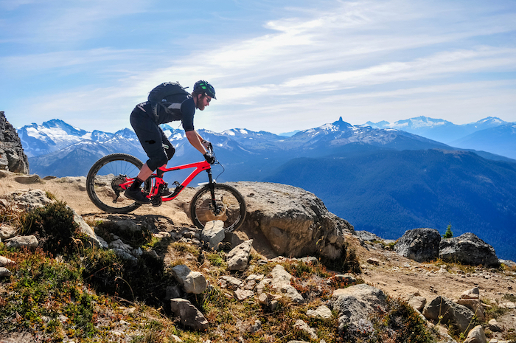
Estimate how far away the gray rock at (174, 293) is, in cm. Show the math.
Endpoints: (165, 293), (181, 293)
True span: about 31.2 cm
Span in pixels = 181 - 165 = 16 px
Focal length: about 290 px
Distance from the camera = focal length * true span / span in pixels = 290 * 31.2 / 16 = 565.5 cm
